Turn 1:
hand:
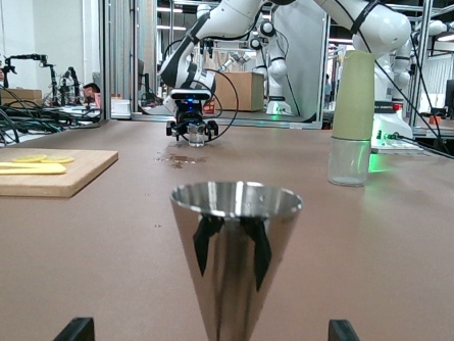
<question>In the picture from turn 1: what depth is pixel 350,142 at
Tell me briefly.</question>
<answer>By my estimate, pixel 350,142 is 68.8 cm from the camera.</answer>
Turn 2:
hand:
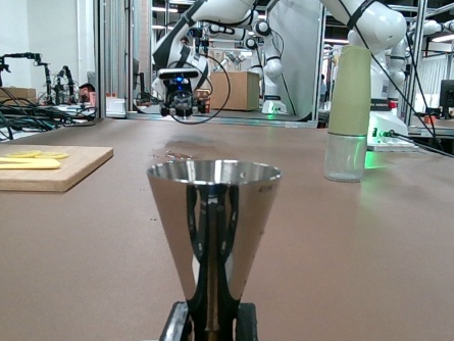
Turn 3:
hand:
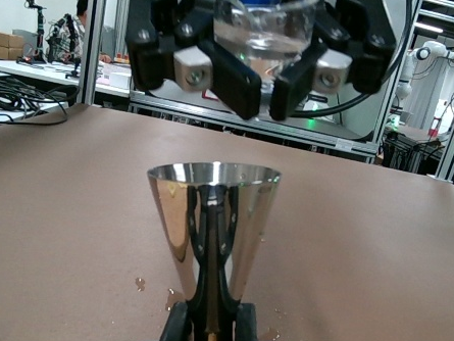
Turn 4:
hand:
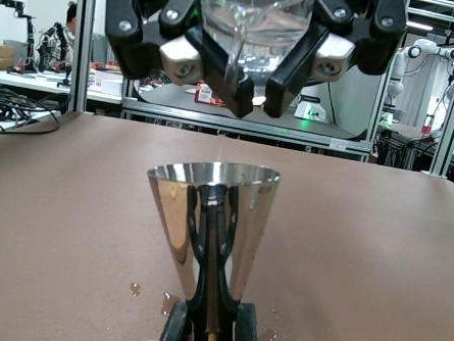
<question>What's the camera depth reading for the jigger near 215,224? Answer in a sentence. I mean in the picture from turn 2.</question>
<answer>The estimated depth of the jigger near 215,224 from the camera is 12.3 cm.</answer>
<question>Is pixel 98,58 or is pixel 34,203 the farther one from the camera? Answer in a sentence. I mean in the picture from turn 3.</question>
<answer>From the camera's viewpoint, the farther of pixel 98,58 and pixel 34,203 is pixel 98,58.</answer>
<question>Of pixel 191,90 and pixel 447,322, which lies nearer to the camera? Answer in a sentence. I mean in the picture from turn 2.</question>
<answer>Between pixel 191,90 and pixel 447,322, the one that comes first in depth is pixel 447,322.</answer>
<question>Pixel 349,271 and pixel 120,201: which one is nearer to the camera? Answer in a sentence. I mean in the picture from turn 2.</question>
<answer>Between pixel 349,271 and pixel 120,201, the one closer to the camera is pixel 349,271.</answer>
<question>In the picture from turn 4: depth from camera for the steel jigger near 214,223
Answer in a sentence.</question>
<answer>Relative to the camera, the steel jigger near 214,223 sits at a depth of 12.2 cm.</answer>
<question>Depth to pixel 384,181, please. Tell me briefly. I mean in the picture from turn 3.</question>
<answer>The range from the camera to pixel 384,181 is 105.8 cm.</answer>
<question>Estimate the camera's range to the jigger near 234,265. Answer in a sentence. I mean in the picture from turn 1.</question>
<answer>By my estimate, the jigger near 234,265 is 13.1 cm from the camera.</answer>
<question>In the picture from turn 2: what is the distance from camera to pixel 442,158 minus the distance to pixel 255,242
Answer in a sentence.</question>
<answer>Subtracting the depth of pixel 255,242 from that of pixel 442,158 gives 91.9 cm.</answer>
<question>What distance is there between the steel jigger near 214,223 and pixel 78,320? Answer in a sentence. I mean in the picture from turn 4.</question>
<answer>The distance from the steel jigger near 214,223 to pixel 78,320 is 23.1 cm.</answer>
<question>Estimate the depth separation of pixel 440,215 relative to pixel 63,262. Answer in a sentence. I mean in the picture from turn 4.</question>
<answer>Along the optical axis, pixel 440,215 lies beyond pixel 63,262 by 41.6 cm.</answer>
